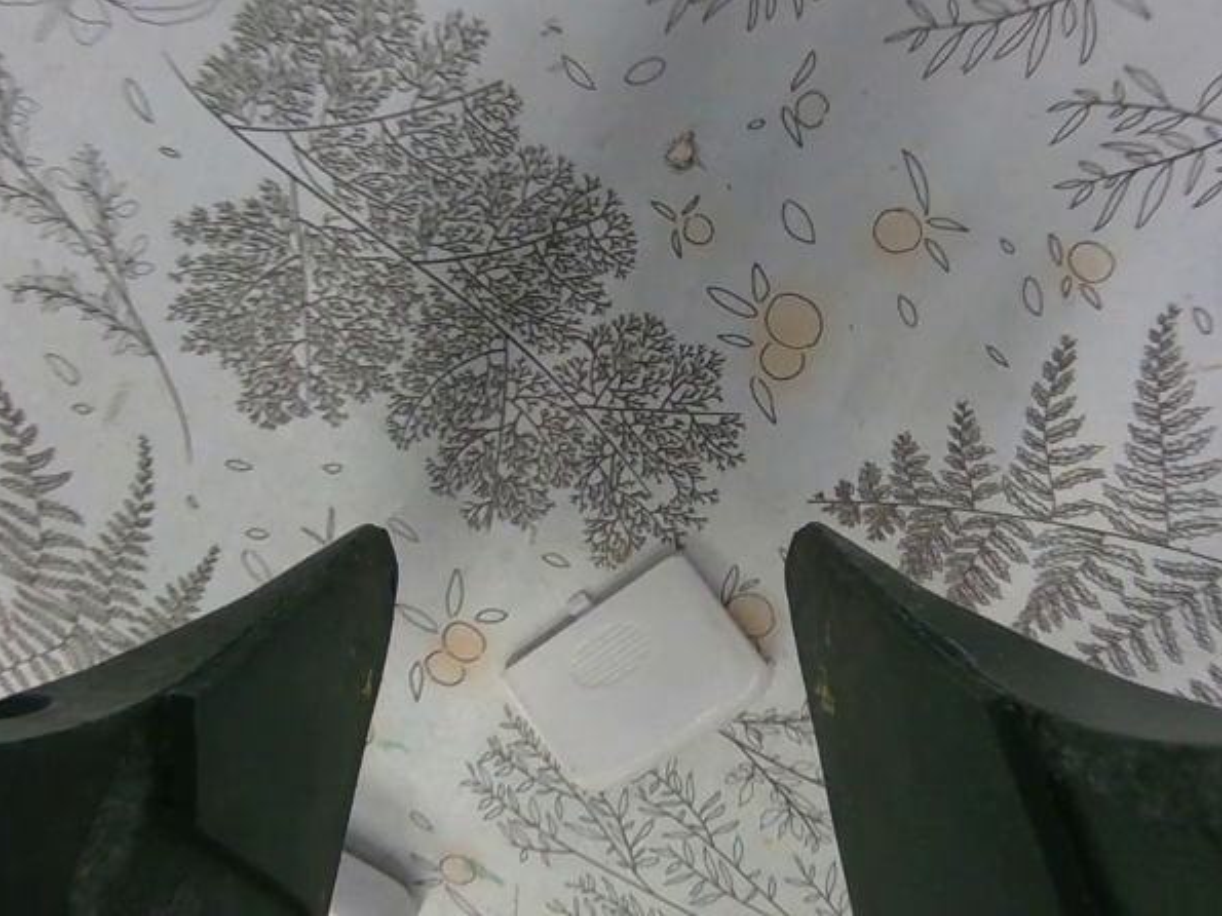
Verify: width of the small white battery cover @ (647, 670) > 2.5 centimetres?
Yes.
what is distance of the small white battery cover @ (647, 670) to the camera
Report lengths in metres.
Roughly 0.180 metres.
